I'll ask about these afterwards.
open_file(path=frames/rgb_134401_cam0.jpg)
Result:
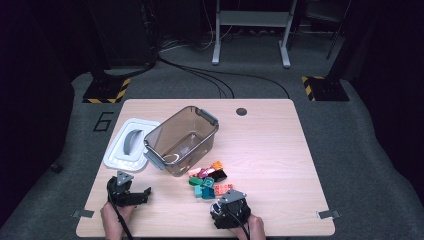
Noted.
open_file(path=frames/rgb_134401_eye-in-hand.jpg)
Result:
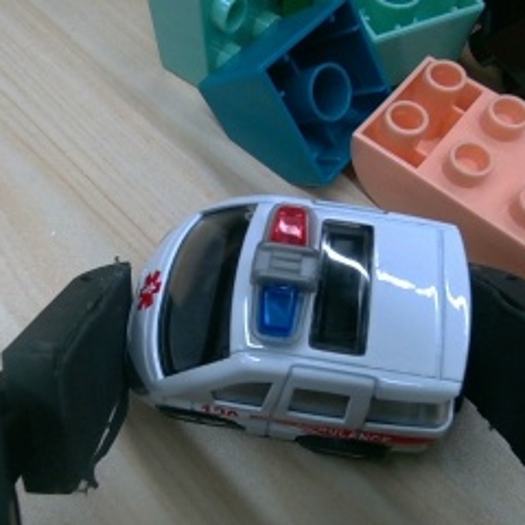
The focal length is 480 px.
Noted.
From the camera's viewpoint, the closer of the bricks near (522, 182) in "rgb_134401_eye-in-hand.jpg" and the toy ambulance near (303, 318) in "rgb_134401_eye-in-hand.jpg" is the toy ambulance.
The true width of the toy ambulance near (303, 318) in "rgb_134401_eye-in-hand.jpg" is 5.7 cm.
